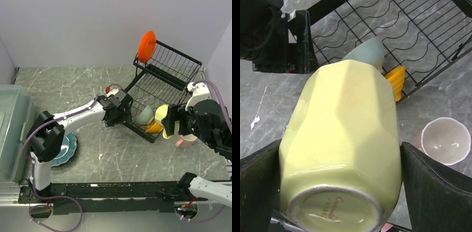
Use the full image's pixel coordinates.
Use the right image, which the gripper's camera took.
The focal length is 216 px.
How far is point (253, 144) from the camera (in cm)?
50.9
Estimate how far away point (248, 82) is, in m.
0.537
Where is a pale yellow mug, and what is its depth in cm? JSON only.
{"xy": [342, 134], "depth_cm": 11.0}
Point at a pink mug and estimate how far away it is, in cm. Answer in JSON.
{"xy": [443, 140], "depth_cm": 45.2}
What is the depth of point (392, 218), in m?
0.457
